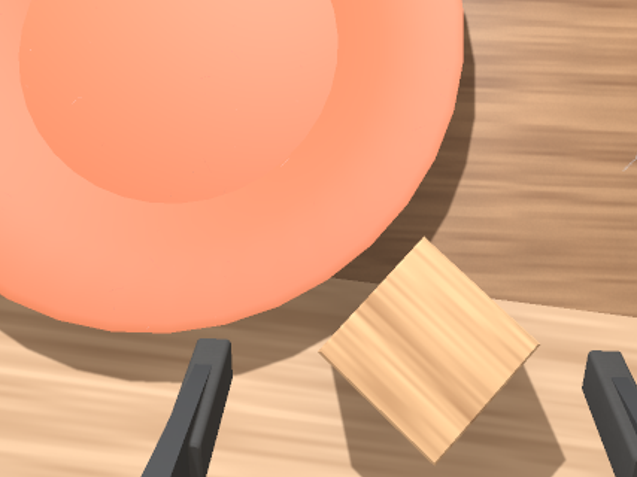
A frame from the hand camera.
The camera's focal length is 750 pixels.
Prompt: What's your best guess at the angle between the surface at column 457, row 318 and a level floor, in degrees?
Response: 0°

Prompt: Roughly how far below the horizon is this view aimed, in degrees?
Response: 83°

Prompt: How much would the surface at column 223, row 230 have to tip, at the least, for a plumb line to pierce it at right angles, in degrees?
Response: 22°

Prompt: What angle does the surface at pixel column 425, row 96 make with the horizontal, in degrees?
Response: 22°

